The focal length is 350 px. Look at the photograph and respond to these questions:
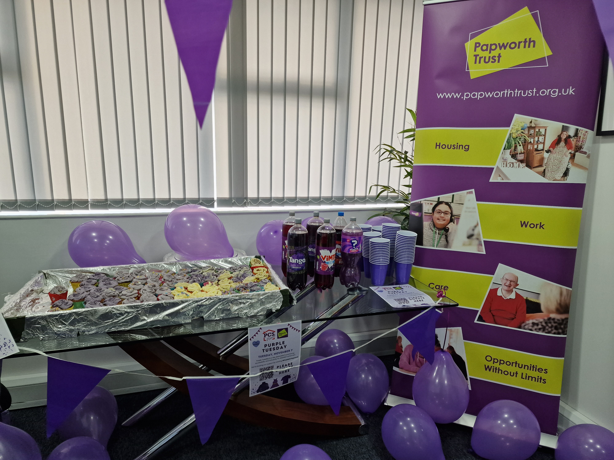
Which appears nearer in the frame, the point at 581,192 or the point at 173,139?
the point at 581,192

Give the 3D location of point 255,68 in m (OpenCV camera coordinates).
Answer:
(-0.29, -0.92, 2.02)

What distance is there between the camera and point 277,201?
2.22 m

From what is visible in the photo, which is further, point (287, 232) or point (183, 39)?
point (287, 232)

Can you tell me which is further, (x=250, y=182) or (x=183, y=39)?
(x=250, y=182)

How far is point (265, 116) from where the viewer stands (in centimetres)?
209

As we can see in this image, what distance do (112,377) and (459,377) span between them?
185cm

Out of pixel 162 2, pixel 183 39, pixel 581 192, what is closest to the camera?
pixel 183 39

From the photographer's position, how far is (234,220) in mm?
2098

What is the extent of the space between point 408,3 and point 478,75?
970 mm

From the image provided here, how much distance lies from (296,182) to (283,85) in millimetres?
573

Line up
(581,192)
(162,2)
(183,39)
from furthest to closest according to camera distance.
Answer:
(162,2)
(581,192)
(183,39)

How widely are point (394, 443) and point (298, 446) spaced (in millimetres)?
437

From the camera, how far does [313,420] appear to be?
167cm

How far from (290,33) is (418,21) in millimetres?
856

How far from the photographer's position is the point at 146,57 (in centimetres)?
185

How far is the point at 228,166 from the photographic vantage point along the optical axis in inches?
81.9

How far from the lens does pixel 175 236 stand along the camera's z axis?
5.57 ft

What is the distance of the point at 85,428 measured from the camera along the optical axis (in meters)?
1.54

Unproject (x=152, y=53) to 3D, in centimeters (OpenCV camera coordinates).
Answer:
(-81, -93, 186)

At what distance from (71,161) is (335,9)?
171 centimetres

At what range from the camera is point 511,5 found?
149 cm

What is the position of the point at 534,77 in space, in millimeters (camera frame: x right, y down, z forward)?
(970, -653, 1508)
